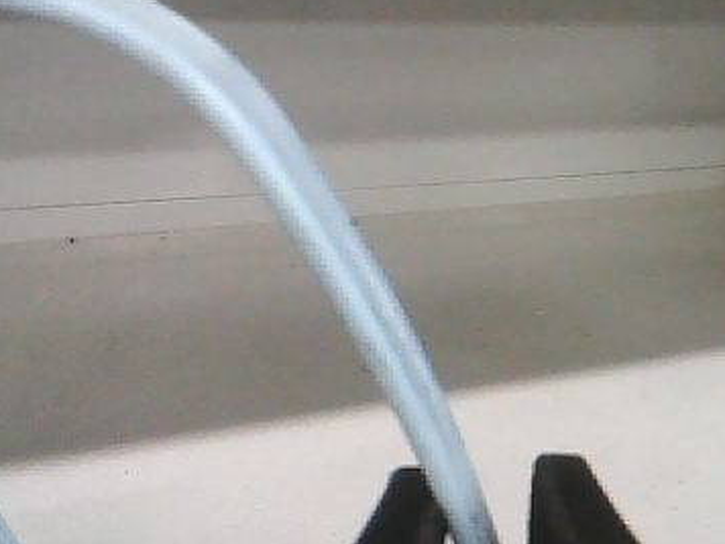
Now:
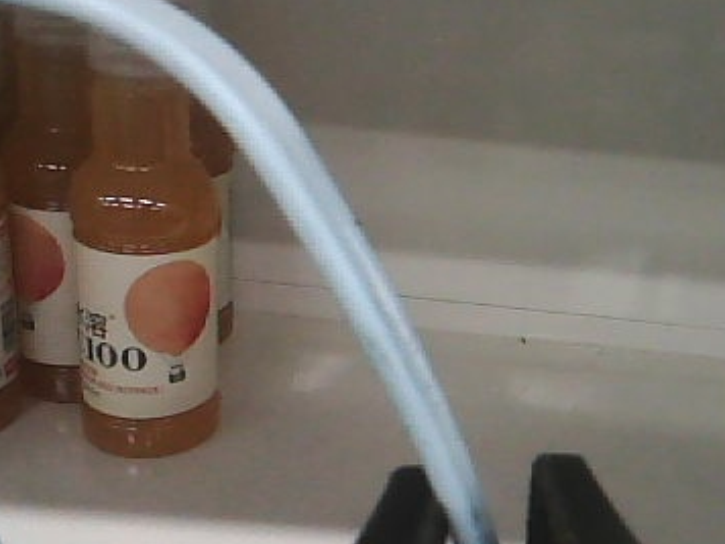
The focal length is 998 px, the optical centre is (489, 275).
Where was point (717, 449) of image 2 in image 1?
[287, 310]
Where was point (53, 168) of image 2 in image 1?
out of view
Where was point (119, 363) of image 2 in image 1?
out of view
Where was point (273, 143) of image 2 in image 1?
moved
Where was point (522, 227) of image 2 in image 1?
[37, 115]
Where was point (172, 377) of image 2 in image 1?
out of view
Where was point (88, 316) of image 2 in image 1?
out of view
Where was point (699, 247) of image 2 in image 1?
hidden
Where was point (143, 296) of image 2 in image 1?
out of view
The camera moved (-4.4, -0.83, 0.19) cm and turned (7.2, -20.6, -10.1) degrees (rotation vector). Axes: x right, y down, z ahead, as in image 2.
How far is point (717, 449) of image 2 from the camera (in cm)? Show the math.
Match in image 1: (287, 310)
Lens distortion: small
With the camera's turn undone = (287, 310) rotated by (-7.2, 20.6, 10.1) degrees = (634, 432)
Parallax in x = 634 - 717 = -83 px
Pixels from centre = 634 - 489 = 145 px
Depth = (focal length * move right - pixels from centre * move ahead) / parallax = (998 * (-4.4) - 145 * 0.19) / (-83) = (-4391.2 - 27.55) / (-83) = -4418.75 / (-83) = 53.2 cm
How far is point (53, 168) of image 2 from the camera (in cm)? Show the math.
Match in image 1: out of view, so can't triangulate
Depth: about 46.3 cm
